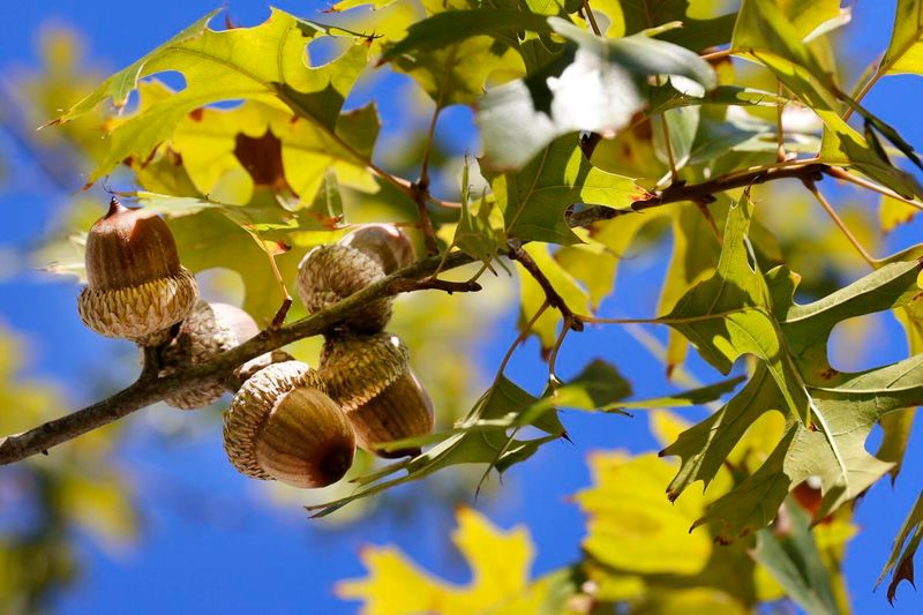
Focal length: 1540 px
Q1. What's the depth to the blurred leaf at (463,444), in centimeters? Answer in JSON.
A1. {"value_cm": 24.2}

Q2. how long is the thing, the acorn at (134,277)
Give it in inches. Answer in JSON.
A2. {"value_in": 1.0}

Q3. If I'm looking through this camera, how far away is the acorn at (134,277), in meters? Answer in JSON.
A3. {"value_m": 0.248}

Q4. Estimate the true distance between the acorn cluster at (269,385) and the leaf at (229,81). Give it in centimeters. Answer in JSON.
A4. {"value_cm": 5.3}

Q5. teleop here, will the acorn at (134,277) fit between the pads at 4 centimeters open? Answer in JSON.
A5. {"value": true}

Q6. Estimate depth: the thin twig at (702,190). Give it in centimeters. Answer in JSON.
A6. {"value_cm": 26.1}

